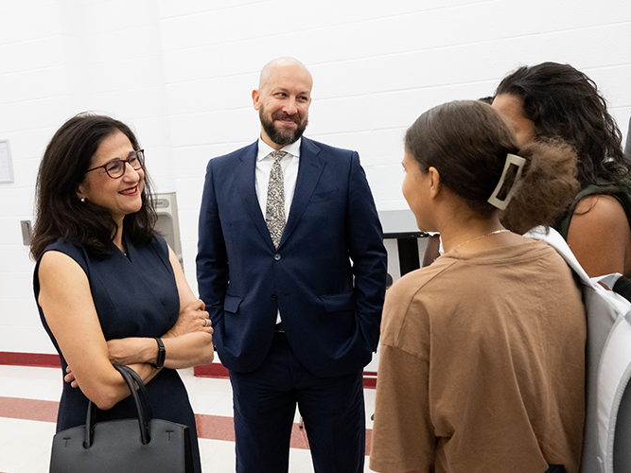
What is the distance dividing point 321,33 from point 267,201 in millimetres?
1766

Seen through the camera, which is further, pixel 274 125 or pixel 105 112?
pixel 105 112

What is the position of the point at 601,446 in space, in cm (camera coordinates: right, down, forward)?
(49, 36, 90)

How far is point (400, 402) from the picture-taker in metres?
0.95

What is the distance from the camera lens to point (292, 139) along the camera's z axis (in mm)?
2056

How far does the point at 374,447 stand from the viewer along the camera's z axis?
0.97 metres

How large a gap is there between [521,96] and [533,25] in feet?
6.29

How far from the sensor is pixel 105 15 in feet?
13.5

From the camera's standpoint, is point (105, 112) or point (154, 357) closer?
point (154, 357)

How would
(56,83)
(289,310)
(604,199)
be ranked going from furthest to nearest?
1. (56,83)
2. (289,310)
3. (604,199)

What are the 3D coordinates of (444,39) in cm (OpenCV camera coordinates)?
(77, -118, 314)

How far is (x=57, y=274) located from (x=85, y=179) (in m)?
0.32

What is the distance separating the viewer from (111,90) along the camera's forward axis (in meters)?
4.21

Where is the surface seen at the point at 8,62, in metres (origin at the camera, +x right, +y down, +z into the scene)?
(-2.42, -1.37, 4.19)

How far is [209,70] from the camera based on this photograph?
360cm

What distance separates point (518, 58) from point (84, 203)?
2556mm

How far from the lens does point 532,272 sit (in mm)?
948

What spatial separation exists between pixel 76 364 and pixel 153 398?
0.26 meters

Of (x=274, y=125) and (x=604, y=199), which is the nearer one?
(x=604, y=199)

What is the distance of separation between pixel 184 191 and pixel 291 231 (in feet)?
6.80

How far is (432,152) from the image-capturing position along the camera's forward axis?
965 mm

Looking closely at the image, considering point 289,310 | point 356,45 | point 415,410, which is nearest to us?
point 415,410

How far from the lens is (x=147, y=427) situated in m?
1.26
